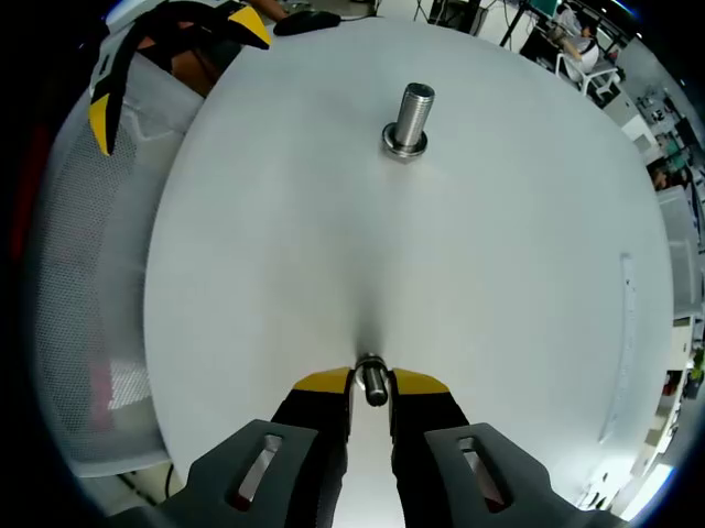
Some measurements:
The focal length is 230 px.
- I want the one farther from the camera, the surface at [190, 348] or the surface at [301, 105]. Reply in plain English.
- The surface at [301, 105] is further.
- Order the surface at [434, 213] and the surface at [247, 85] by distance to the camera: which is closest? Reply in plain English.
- It's the surface at [434, 213].
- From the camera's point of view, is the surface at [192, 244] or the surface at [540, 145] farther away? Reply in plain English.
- That's the surface at [540, 145].
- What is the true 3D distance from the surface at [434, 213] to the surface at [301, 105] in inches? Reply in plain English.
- About 6.4 inches.
